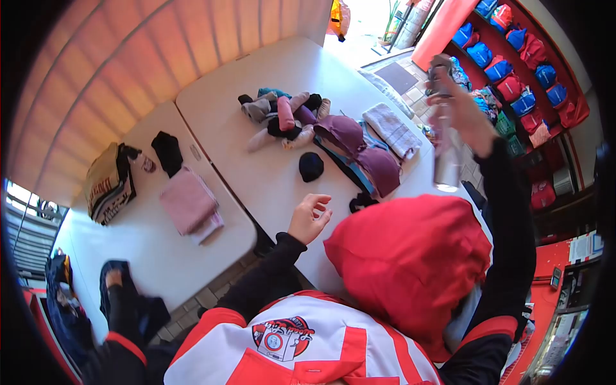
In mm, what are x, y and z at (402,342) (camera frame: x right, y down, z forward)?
(125, 204, 184)

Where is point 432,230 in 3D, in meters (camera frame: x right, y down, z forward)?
(0.196, 0.063, 0.266)

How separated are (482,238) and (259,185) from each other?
600 mm

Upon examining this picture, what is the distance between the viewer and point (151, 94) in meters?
0.551

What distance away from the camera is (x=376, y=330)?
0.205 m

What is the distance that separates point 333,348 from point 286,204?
1.457 feet

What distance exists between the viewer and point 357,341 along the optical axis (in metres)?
0.185

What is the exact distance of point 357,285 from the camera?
0.935 feet

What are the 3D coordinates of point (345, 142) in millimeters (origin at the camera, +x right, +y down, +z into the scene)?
(110, -145, 575)

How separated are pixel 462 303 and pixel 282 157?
66.4 cm

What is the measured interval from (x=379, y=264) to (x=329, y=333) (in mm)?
129

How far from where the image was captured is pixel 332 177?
2.034 feet

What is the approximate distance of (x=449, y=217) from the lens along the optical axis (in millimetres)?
269

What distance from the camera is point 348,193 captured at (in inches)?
24.17

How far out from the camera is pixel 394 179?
1.978ft

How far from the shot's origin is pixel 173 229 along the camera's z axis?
0.471 metres
